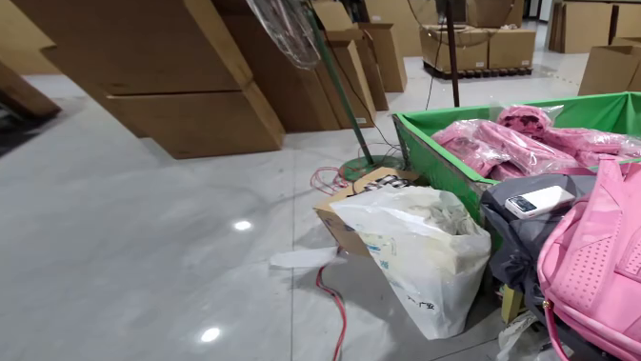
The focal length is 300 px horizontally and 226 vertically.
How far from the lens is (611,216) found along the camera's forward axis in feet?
0.982

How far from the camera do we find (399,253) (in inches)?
34.61

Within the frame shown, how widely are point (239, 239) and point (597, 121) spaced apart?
8.361ft

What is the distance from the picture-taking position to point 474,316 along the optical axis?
0.934 meters

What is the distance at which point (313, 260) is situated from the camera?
1.552m

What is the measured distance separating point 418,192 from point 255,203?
1.484 metres

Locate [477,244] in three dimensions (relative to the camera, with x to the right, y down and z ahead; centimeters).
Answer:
(35.6, 20.6, 70.0)

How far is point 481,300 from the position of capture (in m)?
1.003

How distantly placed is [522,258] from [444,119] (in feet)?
4.953

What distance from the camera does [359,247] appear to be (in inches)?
59.62

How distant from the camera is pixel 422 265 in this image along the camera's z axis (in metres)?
0.816

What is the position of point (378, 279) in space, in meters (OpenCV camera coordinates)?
(0.189, 0.554, 1.308)

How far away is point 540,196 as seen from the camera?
1.693 ft

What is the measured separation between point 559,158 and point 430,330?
0.994 m

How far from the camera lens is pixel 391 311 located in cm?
112.2

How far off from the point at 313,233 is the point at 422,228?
3.449 feet

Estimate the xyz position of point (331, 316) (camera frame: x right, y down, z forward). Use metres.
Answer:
(-0.001, 0.688, 1.213)
